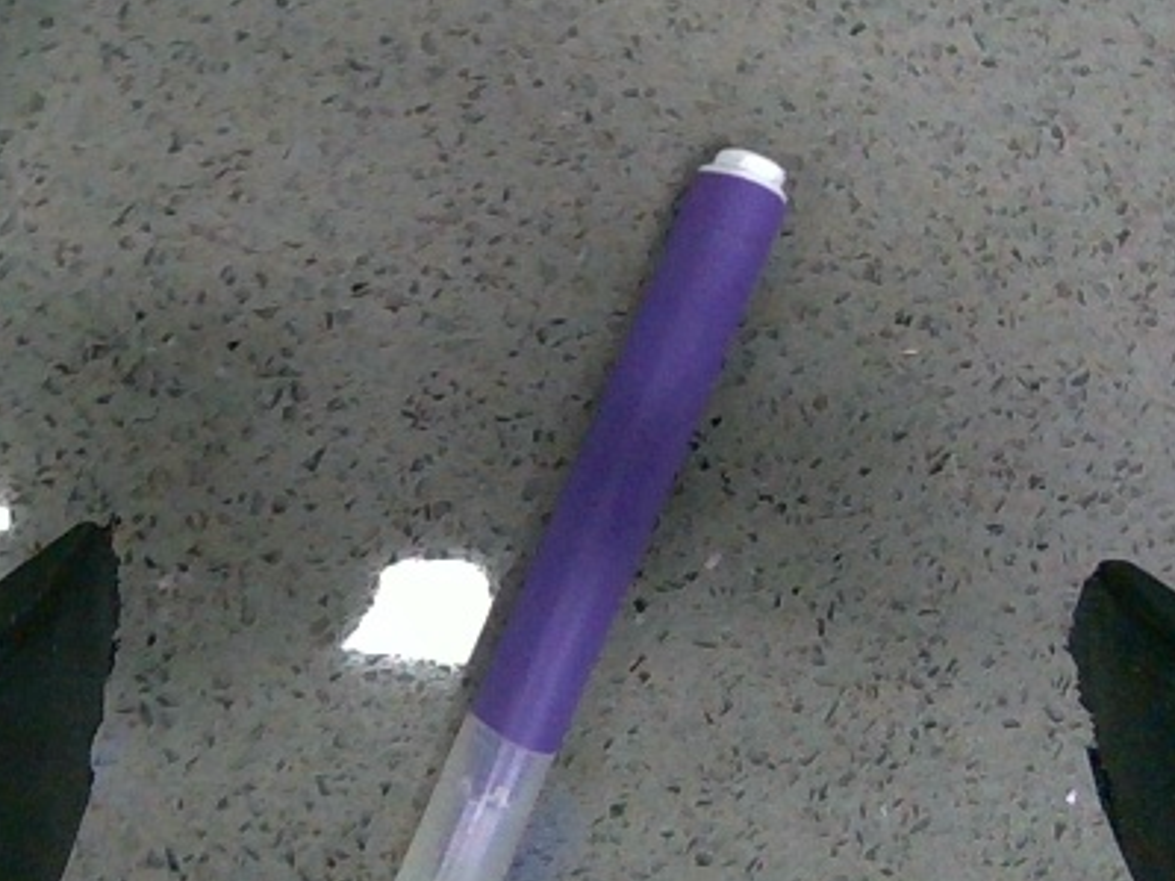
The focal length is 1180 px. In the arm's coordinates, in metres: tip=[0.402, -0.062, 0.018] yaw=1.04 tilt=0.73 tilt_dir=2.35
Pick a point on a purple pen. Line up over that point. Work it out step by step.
Purple pen: at (596, 537)
Going straight down, the gripper lands at: (414, 543)
Offset right in the picture ≈ 0.026 m
Offset up in the picture ≈ 0.001 m
Picture right, in the arm's axes = (cos(yaw), sin(yaw)) = (cos(1.04), sin(1.04)) = (0.506, 0.862)
Picture up, in the arm's axes = (-sin(yaw), cos(yaw)) = (-0.862, 0.506)
Move = offset right × picture right + offset up × picture up = 0.026 × (0.506, 0.862) + 0.001 × (-0.862, 0.506) = (0.012, 0.023) m
New position = tip + move = (0.402, -0.062) + (0.012, 0.023) = (0.414, -0.039) m
Length of the move = √(0.012² + 0.023²) = 0.026 m
Lined up already (within 0.02 m)? 0.026 ≥ 0.02, so no
